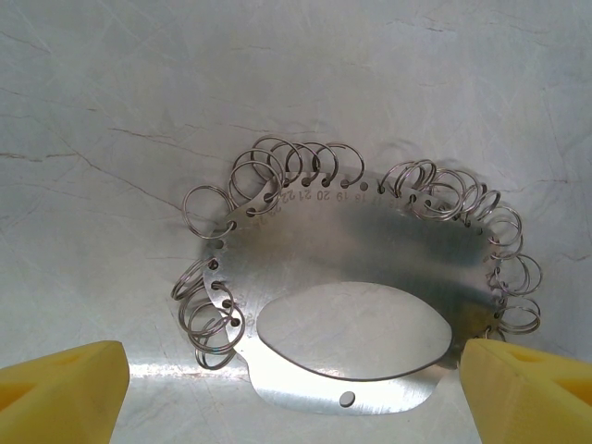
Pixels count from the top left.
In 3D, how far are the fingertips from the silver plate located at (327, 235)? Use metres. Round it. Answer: Around 0.09 m to the silver plate located at (327, 235).
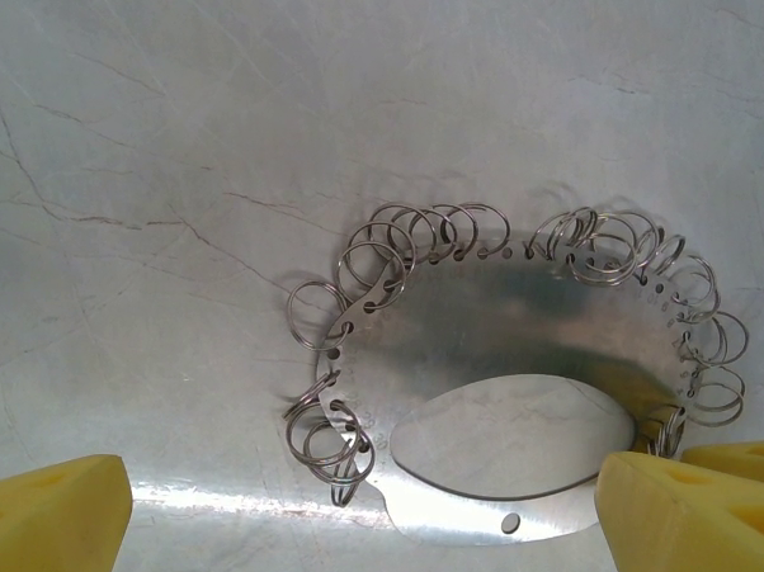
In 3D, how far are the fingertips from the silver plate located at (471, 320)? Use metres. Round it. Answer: Around 0.10 m to the silver plate located at (471, 320).
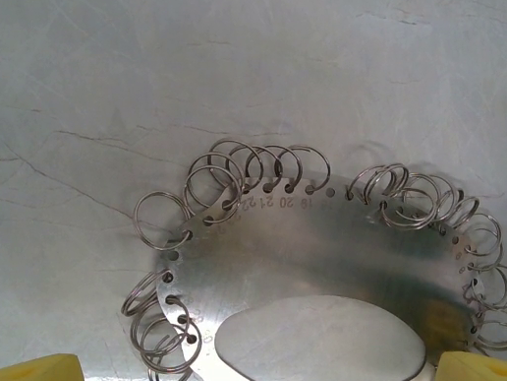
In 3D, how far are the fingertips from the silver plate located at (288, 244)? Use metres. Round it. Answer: Around 0.08 m to the silver plate located at (288, 244).
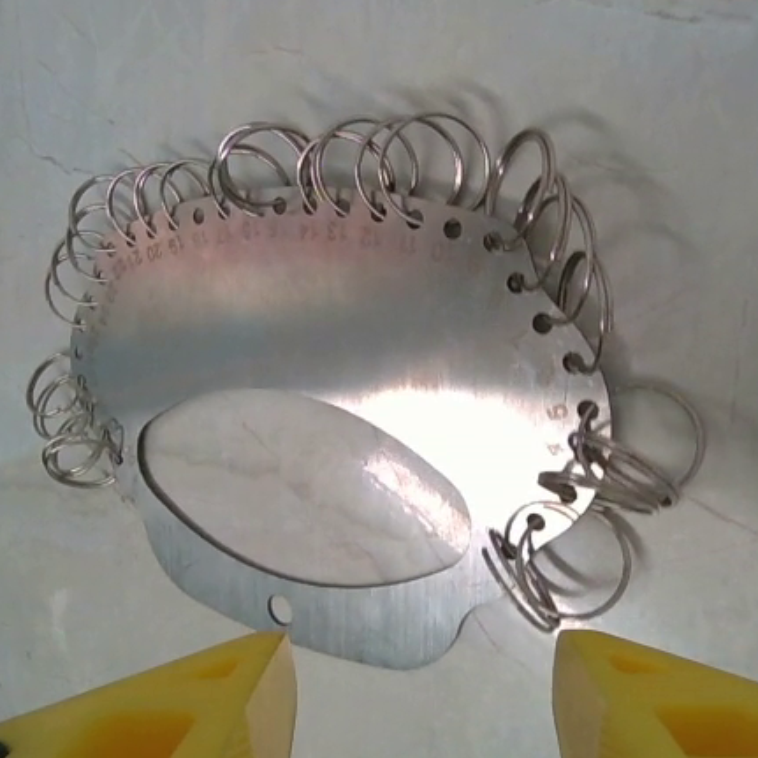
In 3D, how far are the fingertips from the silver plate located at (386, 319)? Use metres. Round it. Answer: Around 0.09 m to the silver plate located at (386, 319).
